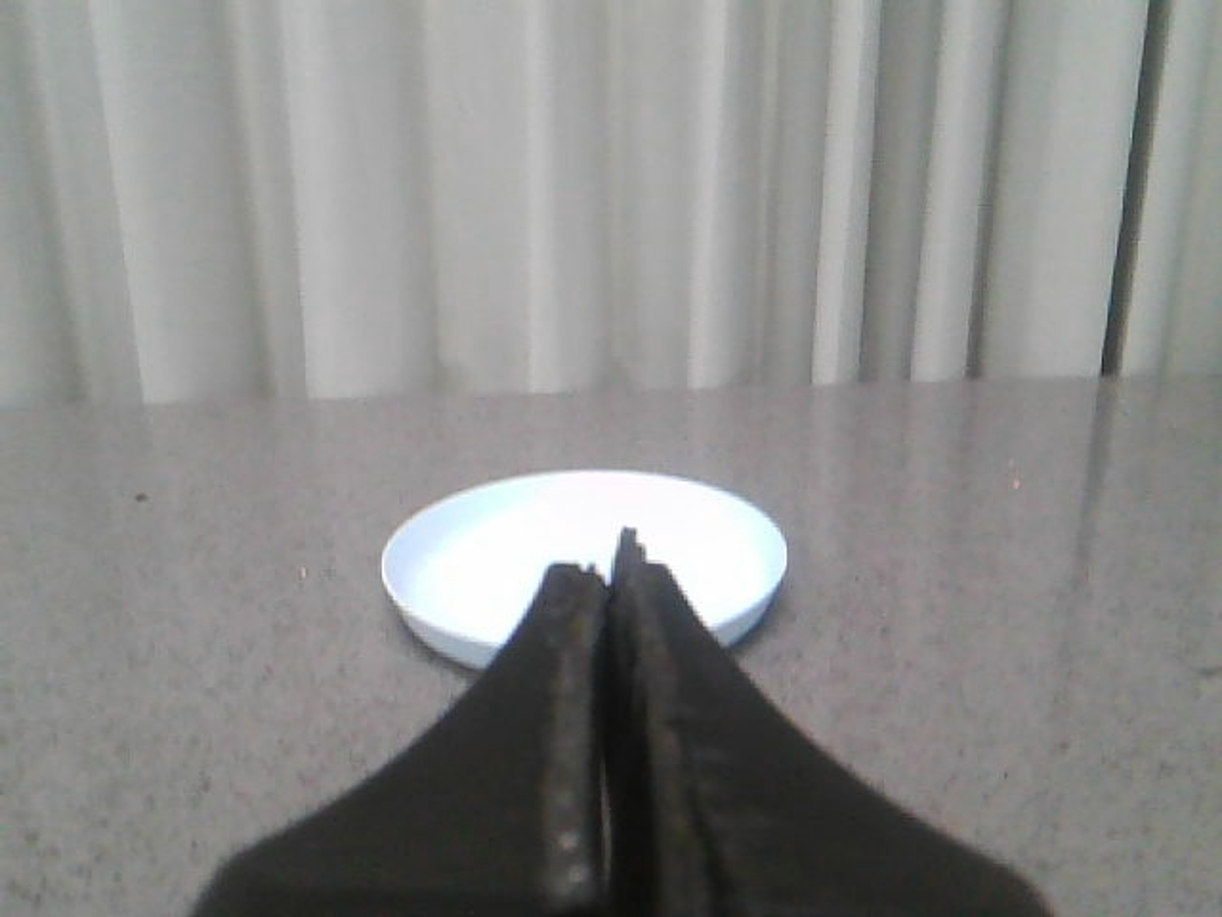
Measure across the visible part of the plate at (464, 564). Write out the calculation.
Actual size ≈ 17.9 cm
Opposite edges: (385, 582), (786, 545)
Size in the image = √((786 − 385)² + (582 − 545)²) = 403 px
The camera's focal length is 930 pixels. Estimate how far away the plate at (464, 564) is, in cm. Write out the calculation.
Distance = focal length × actual size / size in the image = 930 × 17.9 / 403 = 41.3 cm
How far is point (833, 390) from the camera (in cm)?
76.3
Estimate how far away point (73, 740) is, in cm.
33.1
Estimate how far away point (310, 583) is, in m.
0.446
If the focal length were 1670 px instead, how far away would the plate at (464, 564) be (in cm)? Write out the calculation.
Distance = focal length × actual size / size in the image = 1670 × 17.9 / 403 = 74.2 cm
